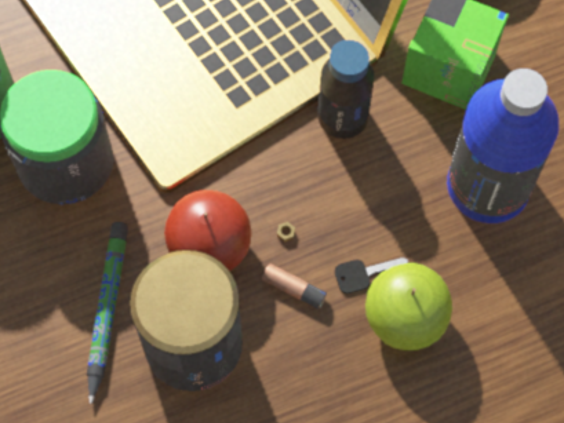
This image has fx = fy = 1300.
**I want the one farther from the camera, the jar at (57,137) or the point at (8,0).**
the point at (8,0)

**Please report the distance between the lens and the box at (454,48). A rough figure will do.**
about 1022mm

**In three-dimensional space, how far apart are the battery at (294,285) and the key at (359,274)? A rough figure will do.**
about 53mm

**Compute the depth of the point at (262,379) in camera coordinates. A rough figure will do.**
about 985mm

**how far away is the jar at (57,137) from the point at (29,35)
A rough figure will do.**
about 174mm

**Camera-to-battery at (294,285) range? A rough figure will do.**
about 998mm

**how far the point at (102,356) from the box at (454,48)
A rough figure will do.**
about 361mm

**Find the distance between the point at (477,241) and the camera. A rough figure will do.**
about 1028mm

